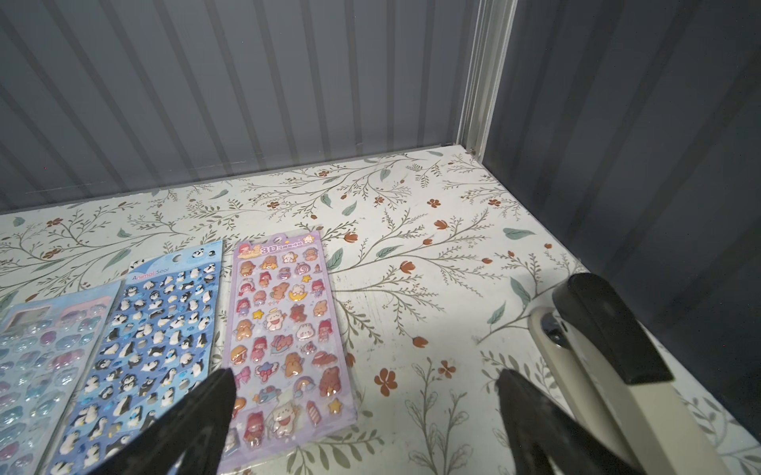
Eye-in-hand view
Q: Along the direction of approach, how far does the pink translucent sticker sheet at x=283, y=348 lie ahead of the tips in inches? Reply in plain English.
A: 3.5 inches from the fingertips.
Q: side-to-side offset of the pink translucent sticker sheet at x=283, y=348 from fingertips
Measure in inches. Reply in plain English.
A: That's 2.7 inches left.
